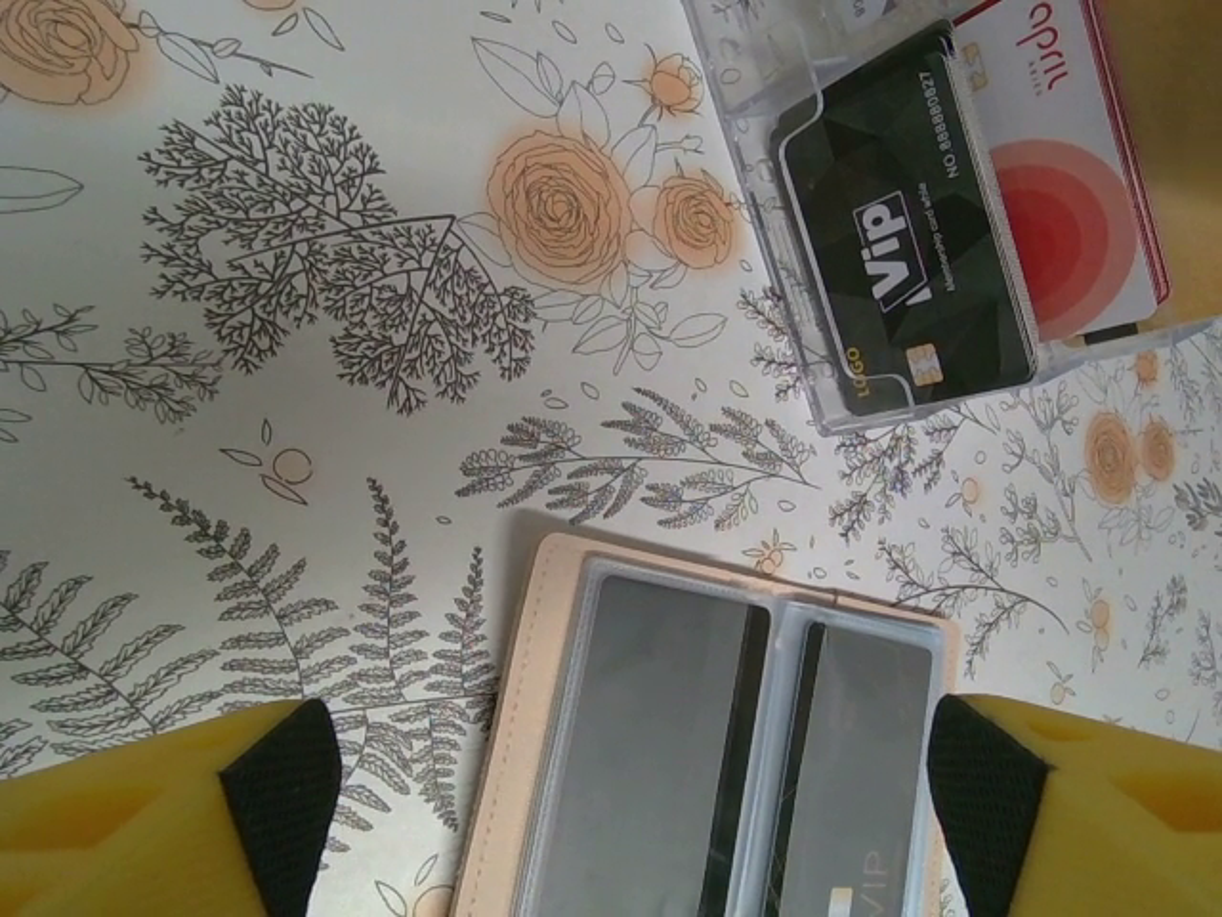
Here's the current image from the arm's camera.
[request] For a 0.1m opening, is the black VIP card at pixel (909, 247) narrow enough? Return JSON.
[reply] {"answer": true}
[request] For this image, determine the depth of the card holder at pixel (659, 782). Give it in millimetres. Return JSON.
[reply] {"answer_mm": 180}
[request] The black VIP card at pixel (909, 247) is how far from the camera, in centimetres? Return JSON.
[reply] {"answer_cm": 20.1}
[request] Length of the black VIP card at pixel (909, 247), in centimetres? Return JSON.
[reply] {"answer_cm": 9.2}
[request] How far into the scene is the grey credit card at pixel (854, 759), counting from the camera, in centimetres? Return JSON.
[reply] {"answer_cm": 21.1}
